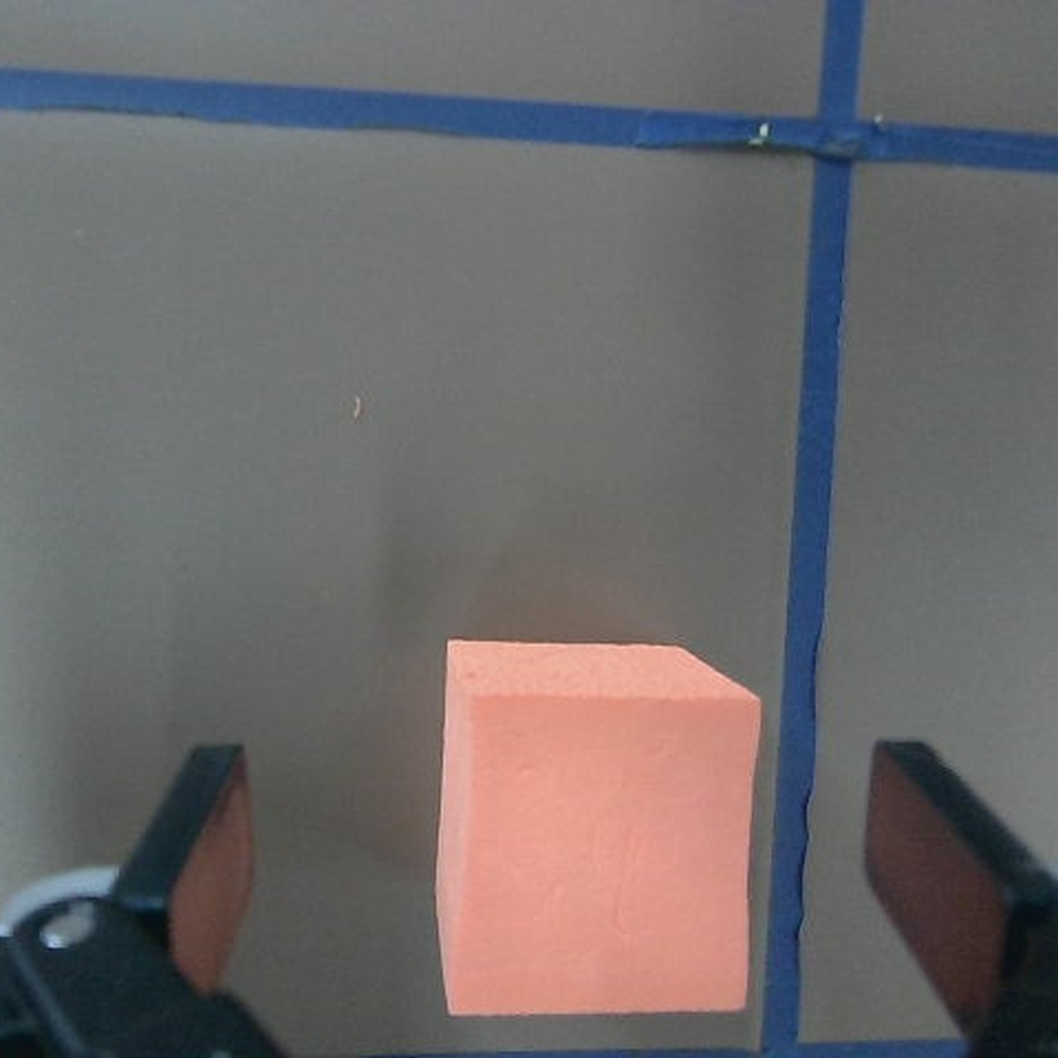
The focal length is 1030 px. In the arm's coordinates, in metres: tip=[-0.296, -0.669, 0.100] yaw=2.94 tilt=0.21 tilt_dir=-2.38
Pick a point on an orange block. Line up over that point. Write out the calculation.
Orange block: pixel (598, 761)
Where the gripper would land: (521, 720)
Gap right in the image: about 0.015 m
Gap up in the image: about -0.009 m
Image right, in the arm's axes = (cos(yaw), sin(yaw)) = (cos(2.94), sin(2.94)) = (-0.980, 0.200)
Image up, in the arm's axes = (-sin(yaw), cos(yaw)) = (-0.200, -0.980)
Move = gap right * image right + gap up * image up = 0.015 * (-0.980, 0.200) + (-0.009) * (-0.200, -0.980) = (-0.013, 0.012) m
Goal = tip + move = (-0.296, -0.669) + (-0.013, 0.012) = (-0.309, -0.657) m
Length of the move = sqrt((-0.013)^2 + 0.012^2) = 0.018 m
Already lined up (within 0.02 m)? 0.018 < 0.02, so yes
